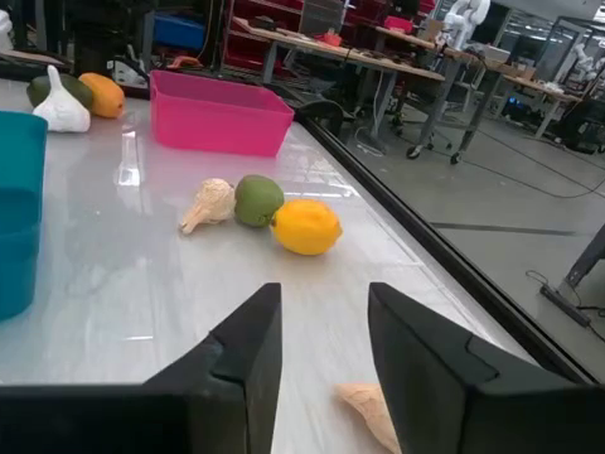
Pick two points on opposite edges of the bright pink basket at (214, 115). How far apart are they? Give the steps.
Physical size ~ 17.6 cm
Edges: (151, 106), (287, 127)
Apparent size = sqrt((287 - 151)**2 + (127 - 106)**2) = 138 px
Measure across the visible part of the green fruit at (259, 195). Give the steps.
Physical size ~ 5.0 cm
Edges: (245, 224), (268, 178)
Apparent size = sqrt((268 - 245)**2 + (224 - 178)**2) = 51 px
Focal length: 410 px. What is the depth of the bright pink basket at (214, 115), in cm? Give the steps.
Distance = focal length * physical size / apparent size = 410 * 17.6 / 138 = 52.3 cm
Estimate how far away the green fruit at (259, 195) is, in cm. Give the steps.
Distance = focal length * physical size / apparent size = 410 * 5.0 / 51 = 40.2 cm
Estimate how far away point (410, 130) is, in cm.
440.2
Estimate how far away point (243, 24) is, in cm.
340.5
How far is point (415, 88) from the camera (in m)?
3.90
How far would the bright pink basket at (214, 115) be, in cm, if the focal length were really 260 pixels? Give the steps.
Distance = focal length * physical size / apparent size = 260 * 17.6 / 138 = 33.2 cm
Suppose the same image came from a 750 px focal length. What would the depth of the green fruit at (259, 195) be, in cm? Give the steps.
Distance = focal length * physical size / apparent size = 750 * 5.0 / 51 = 73.5 cm
